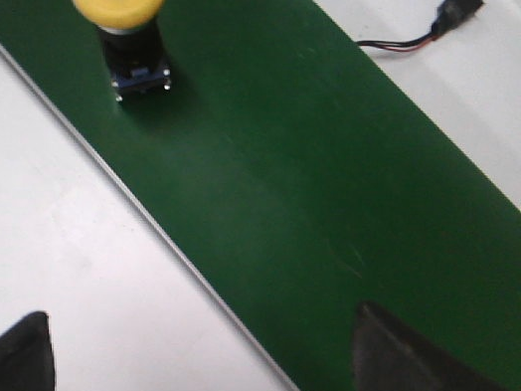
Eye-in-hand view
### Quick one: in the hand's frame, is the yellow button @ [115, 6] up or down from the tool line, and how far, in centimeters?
7.8 centimeters up

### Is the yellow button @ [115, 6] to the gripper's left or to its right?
left

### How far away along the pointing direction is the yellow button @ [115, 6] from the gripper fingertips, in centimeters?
about 10.1 centimeters

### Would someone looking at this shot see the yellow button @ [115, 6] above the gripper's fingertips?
yes

